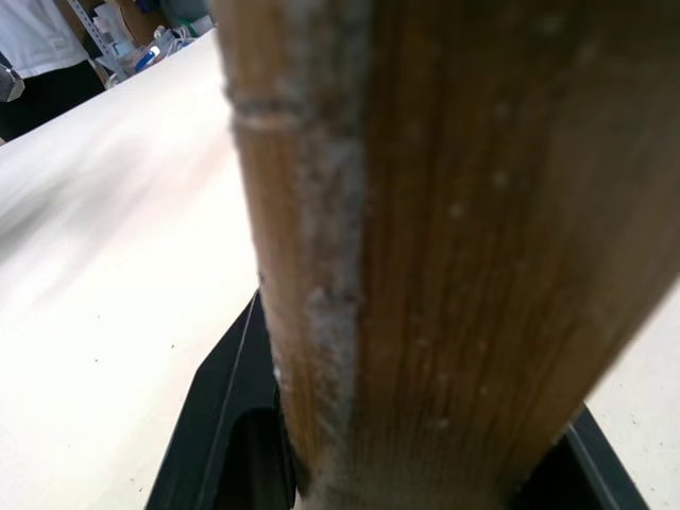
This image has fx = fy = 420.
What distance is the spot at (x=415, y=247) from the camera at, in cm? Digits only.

4.8

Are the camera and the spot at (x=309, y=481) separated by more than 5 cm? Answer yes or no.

yes

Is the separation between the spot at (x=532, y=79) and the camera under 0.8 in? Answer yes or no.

no

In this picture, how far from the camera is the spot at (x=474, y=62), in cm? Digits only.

3.9

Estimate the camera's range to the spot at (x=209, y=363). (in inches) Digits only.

2.6

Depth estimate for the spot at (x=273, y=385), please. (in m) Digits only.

0.063

